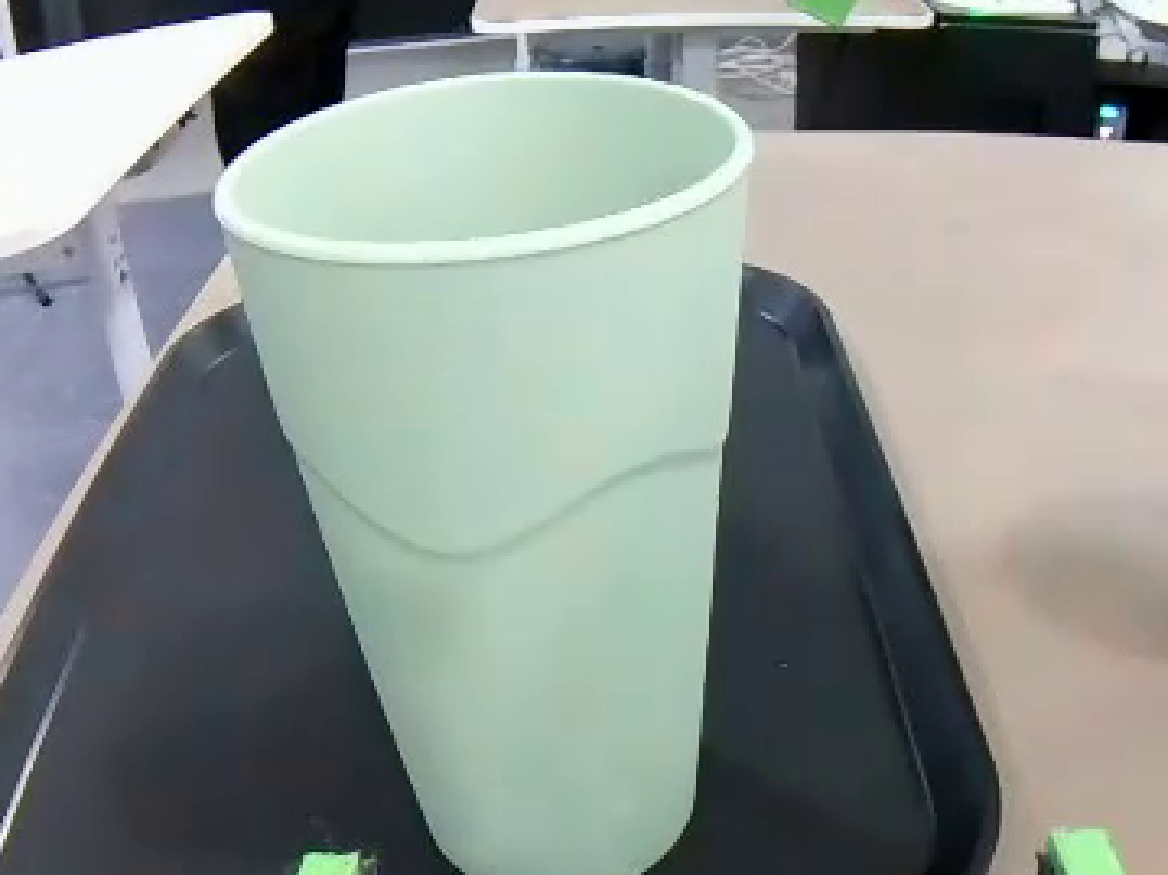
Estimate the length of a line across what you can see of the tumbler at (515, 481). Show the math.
True span ≈ 7.3 cm
Edge pixels: (297, 463), (718, 499)
Span in the image = √((718 - 297)² + (499 - 463)²) = 423 px
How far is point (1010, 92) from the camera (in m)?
1.579
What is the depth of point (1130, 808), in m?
0.279
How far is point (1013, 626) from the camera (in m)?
0.333
